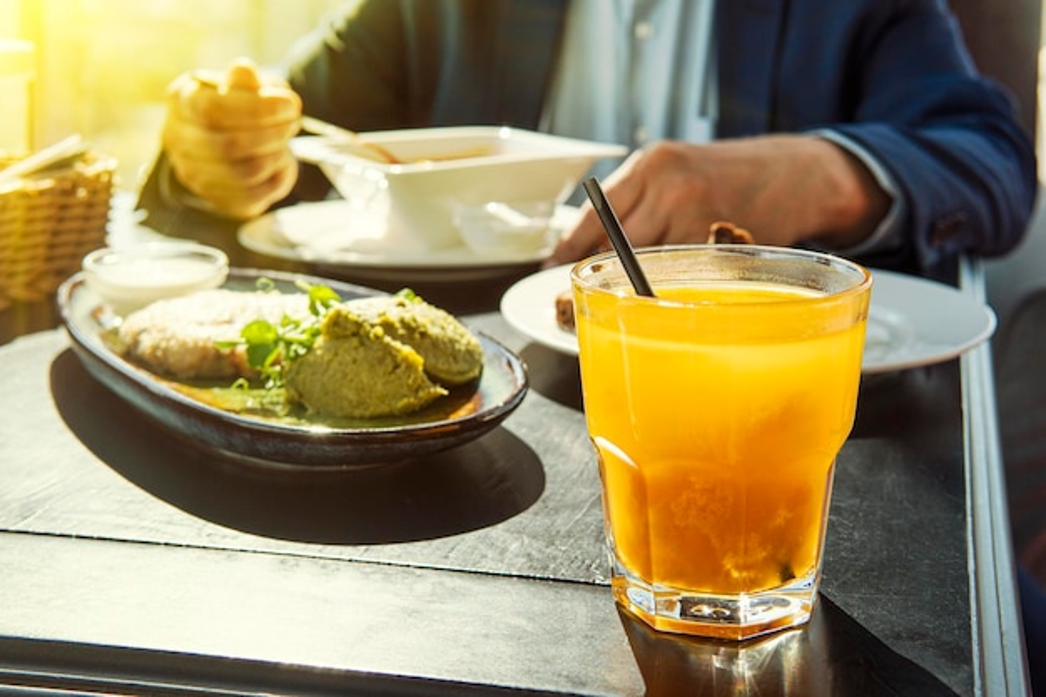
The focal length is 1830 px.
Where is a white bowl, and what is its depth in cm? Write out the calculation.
Location: (450, 172)
Edges: (303, 159), (627, 149)
Span in pixels = sqrt((627 - 303)**2 + (159 - 149)**2) = 324 px
Real span ~ 17.7 cm
Depth = focal length * real span / span in pixels = 1830 * 17.7 / 324 = 100.0 cm
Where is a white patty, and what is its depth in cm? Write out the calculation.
Location: (201, 330)
Edges: (126, 350), (308, 305)
Span in pixels = sqrt((308 - 126)**2 + (350 - 305)**2) = 187 px
Real span ~ 7.8 cm
Depth = focal length * real span / span in pixels = 1830 * 7.8 / 187 = 76.3 cm
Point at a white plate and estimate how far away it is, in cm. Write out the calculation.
Location: (889, 323)
Edges: (502, 306), (993, 326)
Span in pixels = sqrt((993 - 502)**2 + (326 - 306)**2) = 491 px
Real span ~ 21.8 cm
Depth = focal length * real span / span in pixels = 1830 * 21.8 / 491 = 81.3 cm
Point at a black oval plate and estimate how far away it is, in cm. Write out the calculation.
Location: (293, 433)
Edges: (79, 356), (493, 427)
Span in pixels = sqrt((493 - 79)**2 + (427 - 356)**2) = 420 px
Real span ~ 15.2 cm
Depth = focal length * real span / span in pixels = 1830 * 15.2 / 420 = 66.2 cm
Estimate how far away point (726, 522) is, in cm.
56.8
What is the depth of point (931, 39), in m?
1.28
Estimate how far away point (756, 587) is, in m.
0.57
